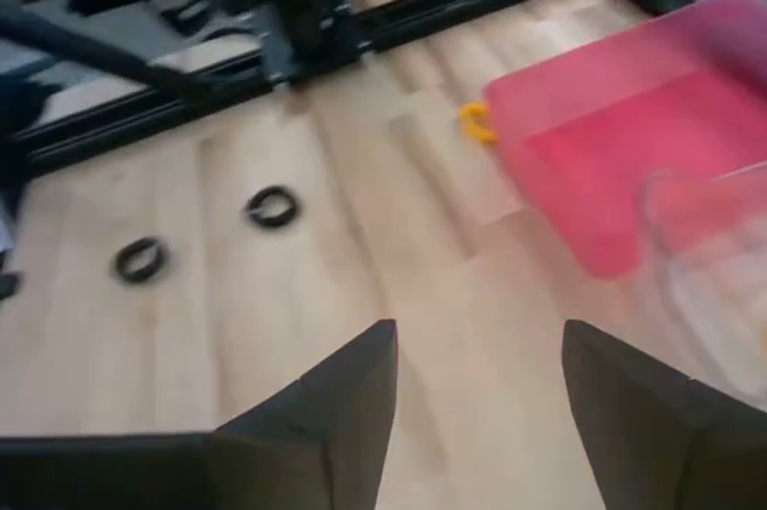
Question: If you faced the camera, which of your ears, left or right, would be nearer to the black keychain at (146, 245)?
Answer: Right.

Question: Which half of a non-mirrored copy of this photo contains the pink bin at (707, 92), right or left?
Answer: Right.

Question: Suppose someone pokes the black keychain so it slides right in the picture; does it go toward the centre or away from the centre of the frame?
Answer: Toward the centre.

